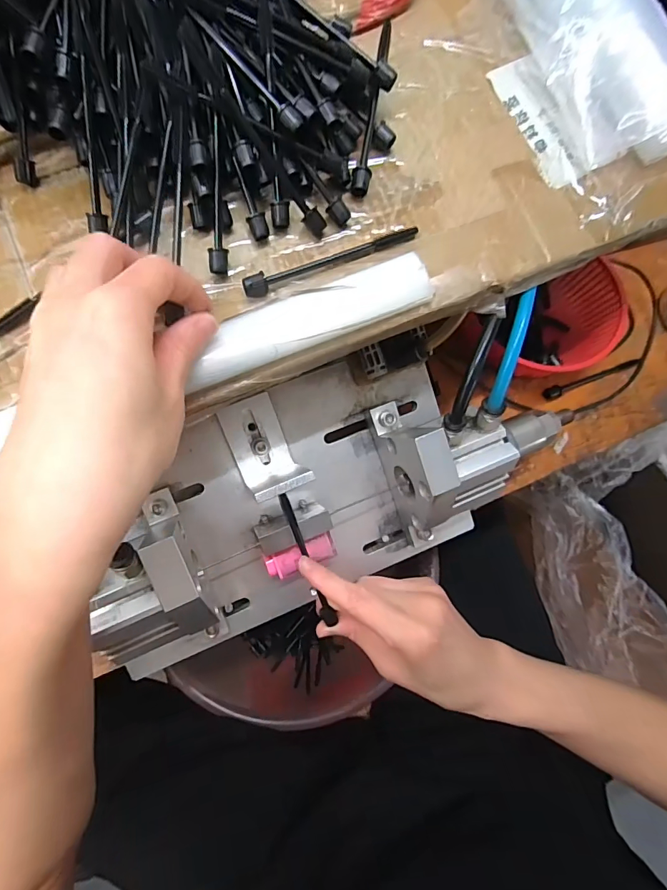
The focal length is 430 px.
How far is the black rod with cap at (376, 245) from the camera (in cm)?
22.5
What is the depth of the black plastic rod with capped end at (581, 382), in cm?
37.6
